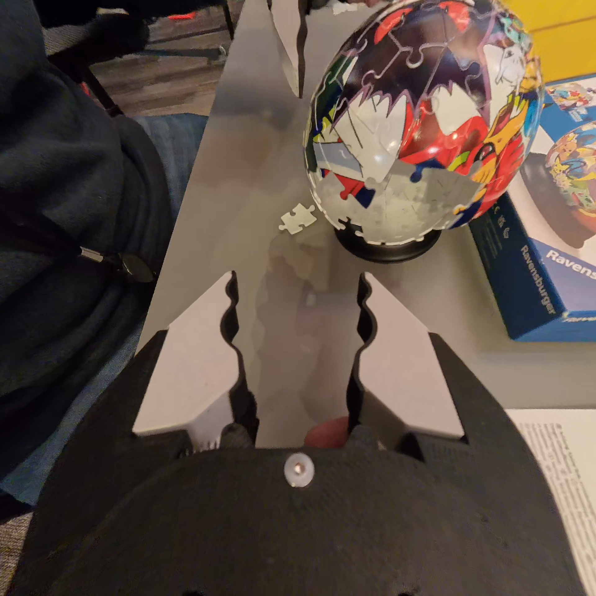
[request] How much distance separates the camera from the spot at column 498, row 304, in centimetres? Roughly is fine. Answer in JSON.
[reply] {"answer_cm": 18}
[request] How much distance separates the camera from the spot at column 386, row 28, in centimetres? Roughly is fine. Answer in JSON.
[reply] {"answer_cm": 11}
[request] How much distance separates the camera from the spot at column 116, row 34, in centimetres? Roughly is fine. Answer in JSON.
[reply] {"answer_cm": 32}
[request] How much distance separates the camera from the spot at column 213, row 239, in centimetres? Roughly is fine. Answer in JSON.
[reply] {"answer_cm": 25}
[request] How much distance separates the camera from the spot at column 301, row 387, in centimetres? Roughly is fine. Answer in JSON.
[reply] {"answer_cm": 18}
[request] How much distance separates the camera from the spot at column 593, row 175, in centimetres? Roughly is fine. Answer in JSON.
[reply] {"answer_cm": 15}
